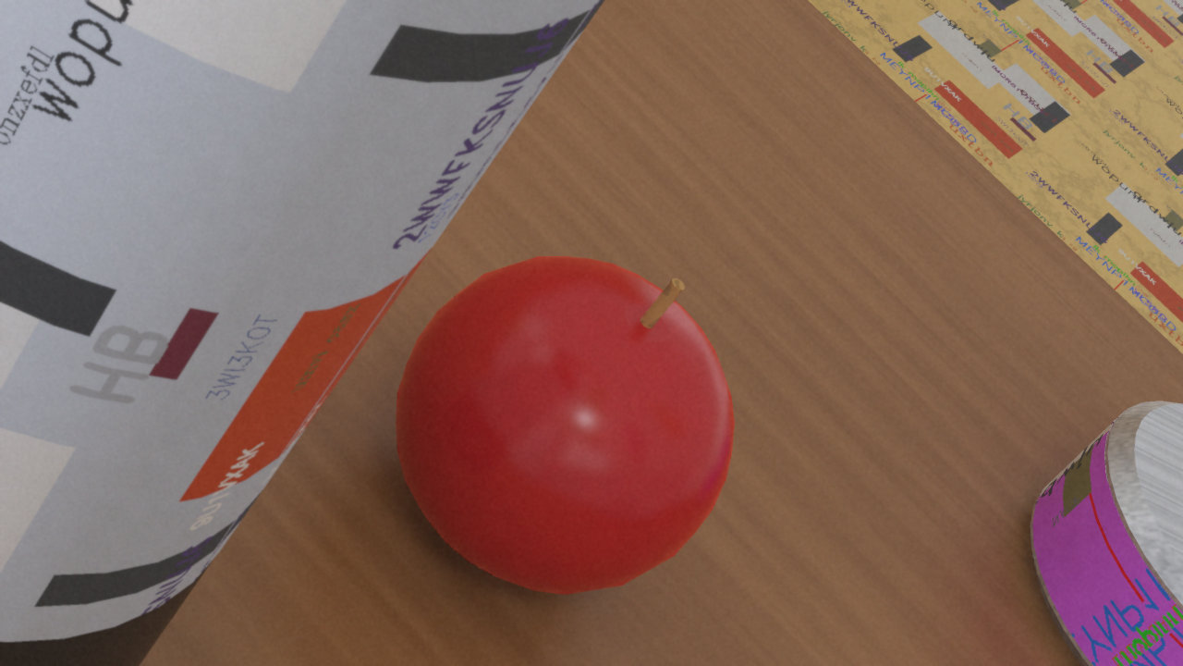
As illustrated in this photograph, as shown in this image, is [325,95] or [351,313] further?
[351,313]

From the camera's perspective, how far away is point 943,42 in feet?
8.318

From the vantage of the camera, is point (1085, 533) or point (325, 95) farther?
point (1085, 533)

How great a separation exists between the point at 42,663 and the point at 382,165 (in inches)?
3.72

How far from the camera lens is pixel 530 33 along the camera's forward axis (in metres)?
0.223

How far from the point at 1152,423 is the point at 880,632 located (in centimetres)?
8.9

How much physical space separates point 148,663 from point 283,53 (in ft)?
0.496

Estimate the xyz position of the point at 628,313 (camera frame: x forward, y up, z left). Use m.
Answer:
(0.363, 0.003, -0.006)

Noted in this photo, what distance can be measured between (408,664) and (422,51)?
0.169 meters

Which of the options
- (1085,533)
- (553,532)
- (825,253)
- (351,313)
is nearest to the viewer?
(351,313)

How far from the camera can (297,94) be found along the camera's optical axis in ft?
0.699

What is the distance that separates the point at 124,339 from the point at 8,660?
0.207 feet

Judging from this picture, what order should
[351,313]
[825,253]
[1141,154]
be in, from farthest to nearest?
[1141,154] → [825,253] → [351,313]

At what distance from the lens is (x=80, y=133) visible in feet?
0.704

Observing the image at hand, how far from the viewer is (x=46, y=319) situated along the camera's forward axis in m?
0.231

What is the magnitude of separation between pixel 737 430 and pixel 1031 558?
0.259 ft

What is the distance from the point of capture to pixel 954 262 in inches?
21.84

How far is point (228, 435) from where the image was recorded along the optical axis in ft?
0.840

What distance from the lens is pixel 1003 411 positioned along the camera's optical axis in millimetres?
518

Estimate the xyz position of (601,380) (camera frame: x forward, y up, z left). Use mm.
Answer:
(353, -8, -2)

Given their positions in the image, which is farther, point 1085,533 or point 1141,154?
point 1141,154

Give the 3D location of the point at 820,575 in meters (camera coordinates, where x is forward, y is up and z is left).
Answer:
(0.436, -0.049, -0.047)

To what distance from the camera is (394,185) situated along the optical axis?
0.231 metres
